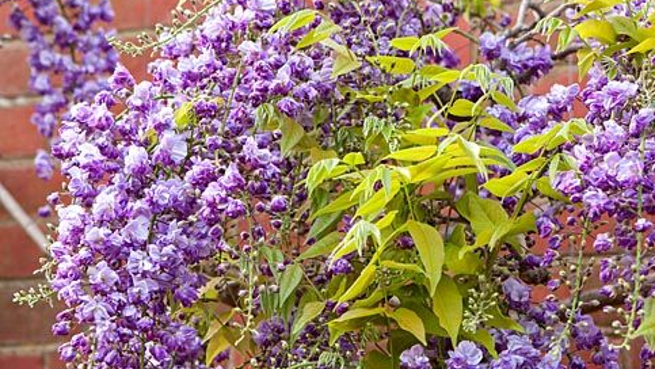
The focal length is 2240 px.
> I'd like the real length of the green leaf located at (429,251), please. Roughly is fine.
7 centimetres
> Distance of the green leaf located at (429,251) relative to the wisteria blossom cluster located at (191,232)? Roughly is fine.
25 centimetres
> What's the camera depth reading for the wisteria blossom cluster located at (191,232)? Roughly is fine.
214 centimetres
